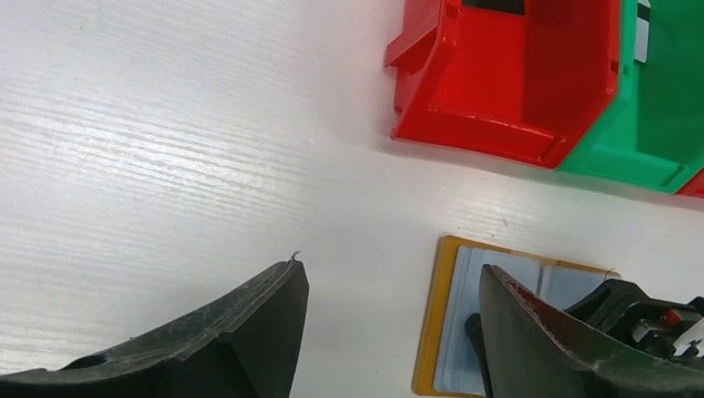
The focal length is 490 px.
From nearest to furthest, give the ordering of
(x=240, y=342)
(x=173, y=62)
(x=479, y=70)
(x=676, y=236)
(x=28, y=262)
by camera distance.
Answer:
1. (x=240, y=342)
2. (x=28, y=262)
3. (x=173, y=62)
4. (x=479, y=70)
5. (x=676, y=236)

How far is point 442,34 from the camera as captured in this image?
0.232m

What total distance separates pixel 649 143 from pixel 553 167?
0.393 feet

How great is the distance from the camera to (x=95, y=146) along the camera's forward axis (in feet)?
0.820

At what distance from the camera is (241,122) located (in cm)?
27.3

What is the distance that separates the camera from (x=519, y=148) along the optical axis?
0.296 meters

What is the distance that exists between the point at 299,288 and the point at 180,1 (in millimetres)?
193

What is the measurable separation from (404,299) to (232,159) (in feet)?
0.429

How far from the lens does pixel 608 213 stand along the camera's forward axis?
1.182ft

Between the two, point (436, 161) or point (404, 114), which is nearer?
point (404, 114)

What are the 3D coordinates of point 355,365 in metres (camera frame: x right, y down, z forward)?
(0.002, 0.099, 0.285)

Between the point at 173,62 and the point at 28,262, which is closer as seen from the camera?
the point at 28,262

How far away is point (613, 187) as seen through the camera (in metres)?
0.364

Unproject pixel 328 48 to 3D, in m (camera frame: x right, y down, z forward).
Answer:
(-0.013, -0.089, 0.292)

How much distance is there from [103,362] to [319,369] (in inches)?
8.51

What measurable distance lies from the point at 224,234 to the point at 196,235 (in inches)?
0.54

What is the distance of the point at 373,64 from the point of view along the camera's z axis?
0.300 meters

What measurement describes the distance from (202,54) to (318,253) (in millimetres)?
124

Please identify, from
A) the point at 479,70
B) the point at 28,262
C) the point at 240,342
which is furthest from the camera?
the point at 479,70

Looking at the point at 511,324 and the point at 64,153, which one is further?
the point at 64,153

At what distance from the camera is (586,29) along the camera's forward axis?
288mm

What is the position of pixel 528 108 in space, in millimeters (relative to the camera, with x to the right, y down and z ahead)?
(123, -63, 328)

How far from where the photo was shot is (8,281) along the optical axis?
235mm
